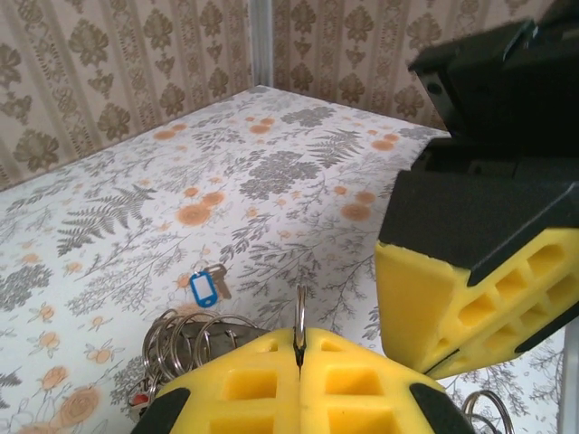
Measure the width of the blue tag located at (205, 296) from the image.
2.2 cm.
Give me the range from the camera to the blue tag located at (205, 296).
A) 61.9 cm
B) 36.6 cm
B
